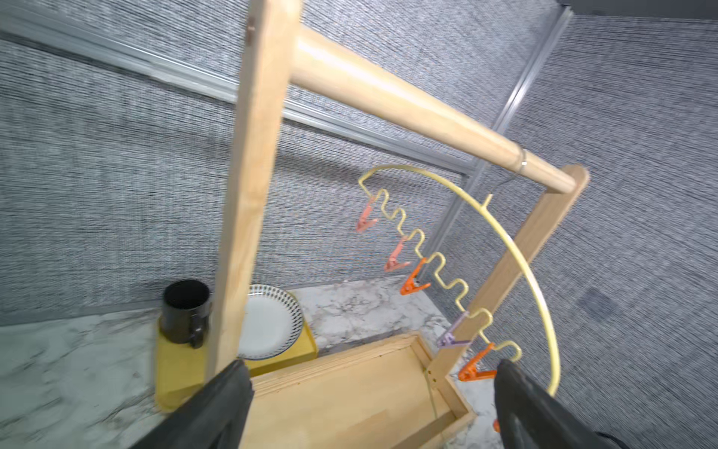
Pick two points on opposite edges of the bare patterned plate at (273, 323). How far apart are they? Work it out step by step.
Actual size ≈ 16.7 cm
Edges: (267, 358), (278, 288)
Size in the image = √((278 − 267)² + (358 − 288)²) = 71 px
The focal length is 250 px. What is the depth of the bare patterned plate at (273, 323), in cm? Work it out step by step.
Distance from the camera = focal length × actual size / size in the image = 250 × 16.7 / 71 = 58.8 cm
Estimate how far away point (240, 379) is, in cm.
8.4
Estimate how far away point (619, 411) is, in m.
0.613
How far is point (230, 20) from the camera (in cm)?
41.2
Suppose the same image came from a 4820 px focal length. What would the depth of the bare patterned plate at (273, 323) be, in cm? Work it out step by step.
Distance from the camera = focal length × actual size / size in the image = 4820 × 16.7 / 71 = 1133.7 cm
